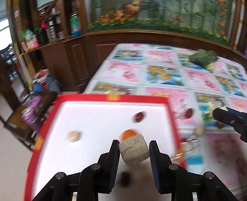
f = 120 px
Measured from the camera, the red-rimmed tray @ (116, 97) is 27.6 cm away.
Between the pale chunk @ (134, 153) and the point at (166, 26), the greater distance from the camera belongs to the point at (166, 26).
In this image, the depth of the point at (197, 116) is roughly 25.5 cm.
